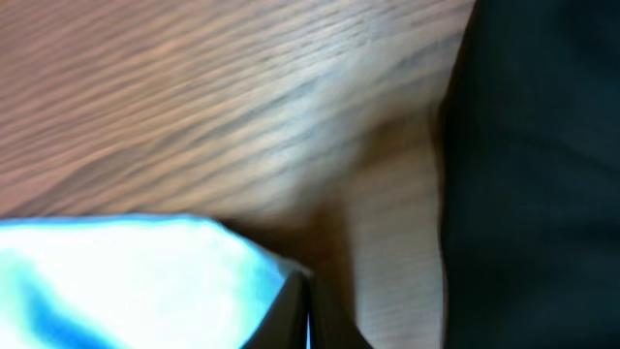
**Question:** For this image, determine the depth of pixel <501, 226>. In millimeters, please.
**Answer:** It's roughly 122 millimeters from the lens.

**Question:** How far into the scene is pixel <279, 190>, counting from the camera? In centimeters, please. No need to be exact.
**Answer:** 14 centimeters, roughly.

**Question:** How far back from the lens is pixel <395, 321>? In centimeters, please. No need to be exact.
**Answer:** 14 centimeters.

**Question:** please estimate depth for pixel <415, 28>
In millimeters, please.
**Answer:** That's 115 millimeters.

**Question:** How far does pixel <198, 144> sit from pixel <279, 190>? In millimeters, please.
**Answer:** That's roughly 41 millimeters.

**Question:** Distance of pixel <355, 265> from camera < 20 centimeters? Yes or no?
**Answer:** yes

